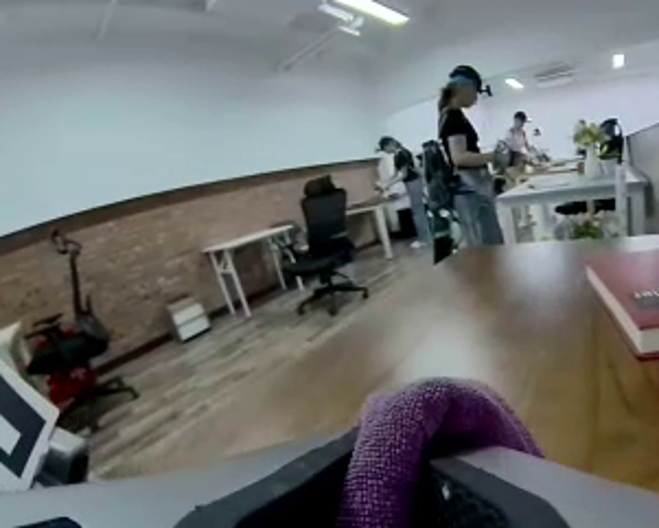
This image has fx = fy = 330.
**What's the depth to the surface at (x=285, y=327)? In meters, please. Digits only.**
2.819

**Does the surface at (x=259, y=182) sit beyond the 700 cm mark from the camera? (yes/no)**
no

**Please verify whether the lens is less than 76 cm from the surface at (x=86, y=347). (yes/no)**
no

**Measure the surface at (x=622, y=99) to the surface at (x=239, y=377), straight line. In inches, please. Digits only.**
213.4

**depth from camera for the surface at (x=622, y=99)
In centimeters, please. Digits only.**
304.6

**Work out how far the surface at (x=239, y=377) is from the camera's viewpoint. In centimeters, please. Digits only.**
211.7

